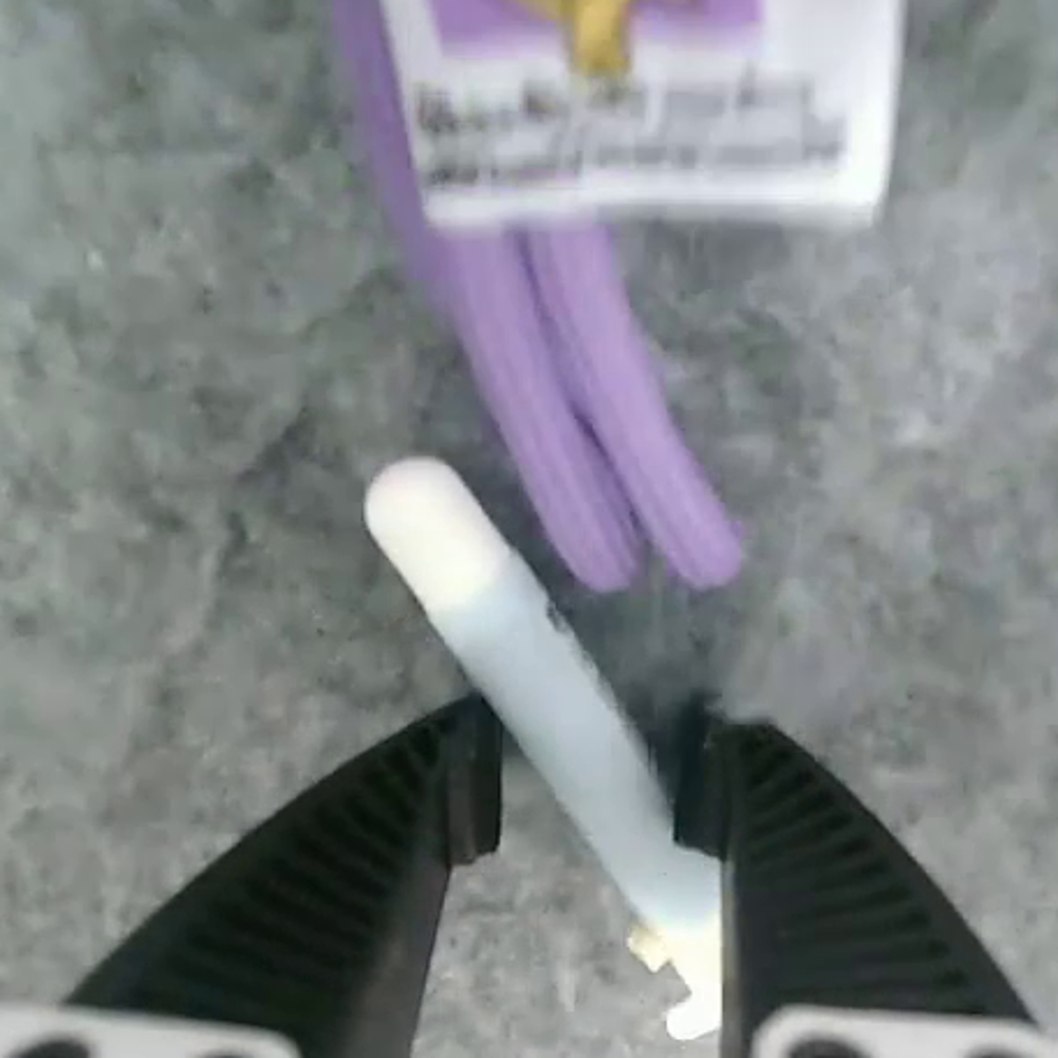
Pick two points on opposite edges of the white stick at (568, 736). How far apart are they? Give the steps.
True span: about 1.3 cm
Opposite edges: (528, 761), (619, 706)
Span in the image = sqrt((619 - 528)^2 + (761 - 706)^2) = 106 px
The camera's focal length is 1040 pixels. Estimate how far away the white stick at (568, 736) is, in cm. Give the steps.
Distance = focal length * true span / span in the image = 1040 * 1.3 / 106 = 12.8 cm
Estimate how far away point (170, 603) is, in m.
0.12
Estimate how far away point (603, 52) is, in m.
0.10
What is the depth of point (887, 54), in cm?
10.2
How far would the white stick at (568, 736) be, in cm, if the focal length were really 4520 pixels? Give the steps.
Distance = focal length * true span / span in the image = 4520 * 1.3 / 106 = 55.4 cm
